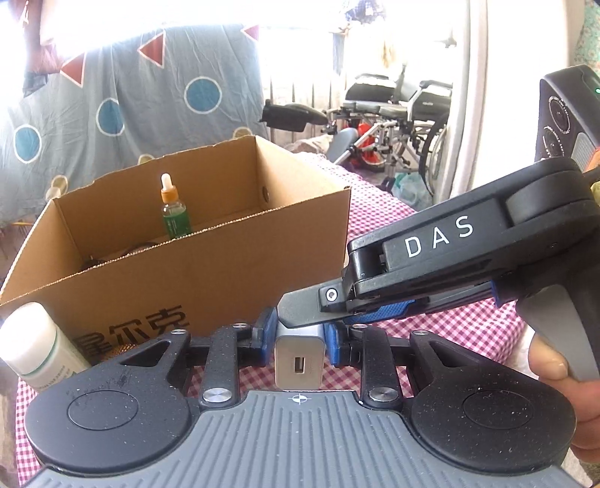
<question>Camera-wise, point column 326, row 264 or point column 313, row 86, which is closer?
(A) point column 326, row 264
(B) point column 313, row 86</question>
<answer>(A)</answer>
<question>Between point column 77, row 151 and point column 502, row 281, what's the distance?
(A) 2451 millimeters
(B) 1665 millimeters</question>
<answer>(B)</answer>
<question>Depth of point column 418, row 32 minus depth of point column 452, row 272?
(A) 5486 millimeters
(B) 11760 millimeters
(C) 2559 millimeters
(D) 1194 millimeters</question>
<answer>(D)</answer>
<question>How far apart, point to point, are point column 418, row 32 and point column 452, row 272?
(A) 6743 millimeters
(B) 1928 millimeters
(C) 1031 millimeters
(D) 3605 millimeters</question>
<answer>(B)</answer>
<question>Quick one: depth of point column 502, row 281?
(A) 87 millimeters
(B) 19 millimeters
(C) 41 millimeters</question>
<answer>(A)</answer>
